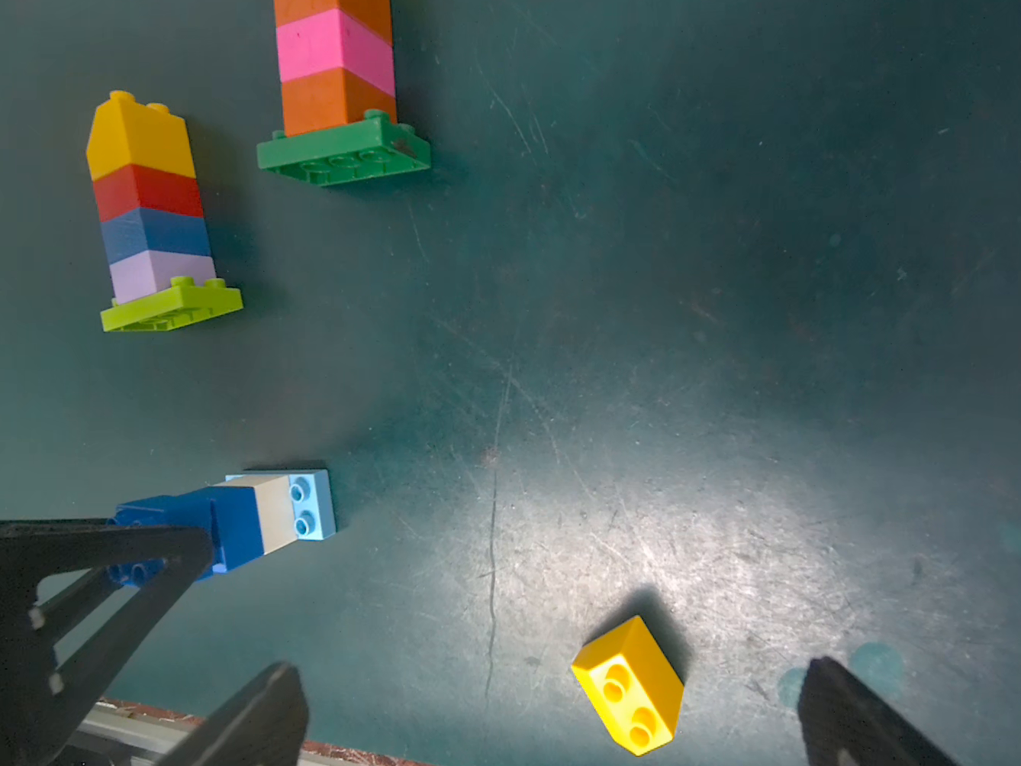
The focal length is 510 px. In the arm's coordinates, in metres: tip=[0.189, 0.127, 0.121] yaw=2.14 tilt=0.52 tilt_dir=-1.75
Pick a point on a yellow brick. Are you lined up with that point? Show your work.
Yellow brick: at (623, 670)
Going straight down, the gripper lands at: (659, 511)
Offset right in the image ≈ -0.006 m
Offset up in the image ≈ -0.048 m
Image right, in the arm's axes = (cos(yaw), sin(yaw)) = (cos(2.14), sin(2.14)) = (-0.539, 0.842)
Image up, in the arm's axes = (-sin(yaw), cos(yaw)) = (-0.842, -0.539)
Move = offset right × image right + offset up × image up = -0.006 × (-0.539, 0.842) + (-0.048) × (-0.842, -0.539) = (0.044, 0.021) m
Goal = tip + move = (0.189, 0.127) + (0.044, 0.021) = (0.233, 0.148) m
Distance to move = √(0.044² + 0.021²) = 0.049 m
Lined up (within 0.02 m)? 0.049 ≥ 0.02, so no
